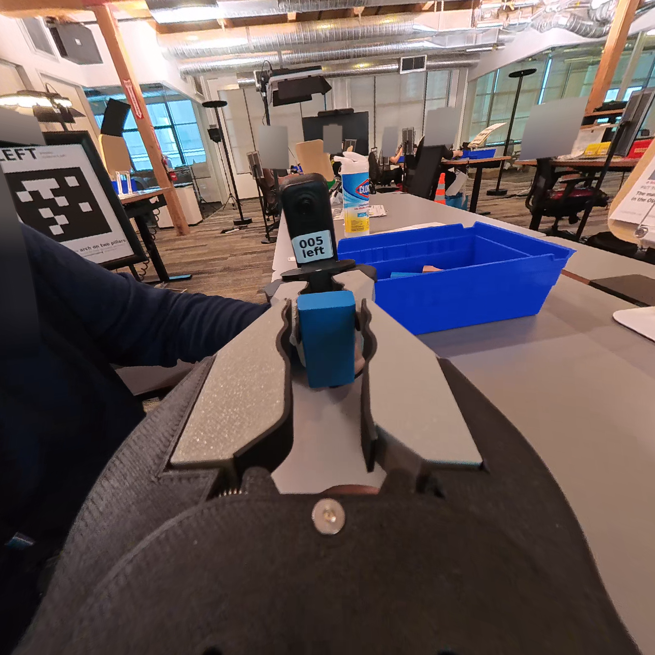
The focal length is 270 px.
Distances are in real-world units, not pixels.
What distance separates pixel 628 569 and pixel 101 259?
3.352 ft

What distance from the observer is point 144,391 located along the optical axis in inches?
17.61

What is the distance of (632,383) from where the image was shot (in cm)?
29.6

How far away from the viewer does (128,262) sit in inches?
30.24

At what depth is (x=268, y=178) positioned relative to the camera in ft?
11.64

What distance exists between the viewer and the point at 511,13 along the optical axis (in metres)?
4.78

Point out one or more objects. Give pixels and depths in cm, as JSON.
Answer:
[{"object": "blue bin", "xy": [478, 283], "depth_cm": 37.3}]

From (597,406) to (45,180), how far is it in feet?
3.47

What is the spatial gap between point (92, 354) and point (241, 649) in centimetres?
38.9

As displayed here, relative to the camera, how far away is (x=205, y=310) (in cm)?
37.8

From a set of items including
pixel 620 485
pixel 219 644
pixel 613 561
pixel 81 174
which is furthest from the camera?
pixel 81 174

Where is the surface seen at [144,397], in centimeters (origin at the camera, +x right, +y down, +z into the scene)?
(-29.8, 11.5, 44.9)

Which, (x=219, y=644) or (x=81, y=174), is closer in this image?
(x=219, y=644)

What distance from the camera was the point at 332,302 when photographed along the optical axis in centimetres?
14.4

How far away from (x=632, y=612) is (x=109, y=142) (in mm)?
2737

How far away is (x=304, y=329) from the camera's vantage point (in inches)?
5.85

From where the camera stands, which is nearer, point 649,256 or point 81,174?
point 81,174

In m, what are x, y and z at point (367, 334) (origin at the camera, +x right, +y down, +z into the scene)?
(0.015, 0.003, 0.107)
